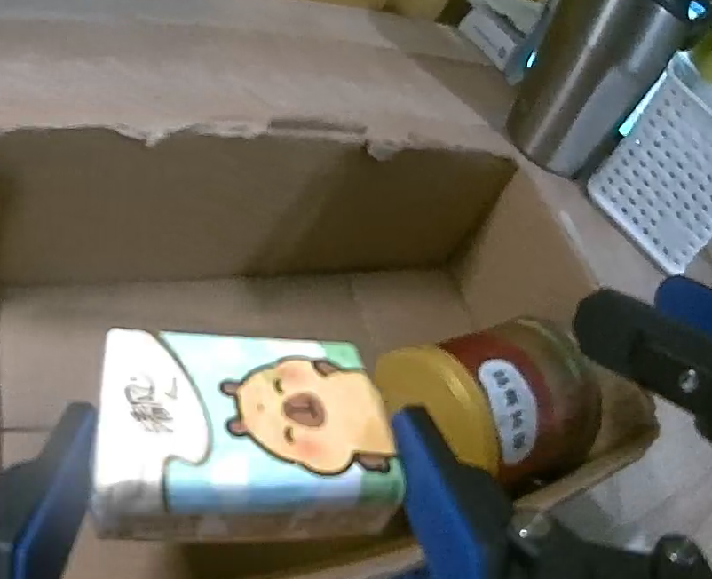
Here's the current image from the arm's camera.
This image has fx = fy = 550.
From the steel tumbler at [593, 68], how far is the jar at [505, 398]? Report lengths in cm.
That's roughly 27.0 cm.
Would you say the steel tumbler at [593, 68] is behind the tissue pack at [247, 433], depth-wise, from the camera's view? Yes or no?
yes
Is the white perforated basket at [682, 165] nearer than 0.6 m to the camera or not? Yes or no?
yes
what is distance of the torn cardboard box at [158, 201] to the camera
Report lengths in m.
0.161 m or so.
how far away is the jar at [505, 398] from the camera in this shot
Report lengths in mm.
Around 151 mm.
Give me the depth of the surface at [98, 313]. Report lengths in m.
The camera is 0.174 m from the surface at [98, 313].
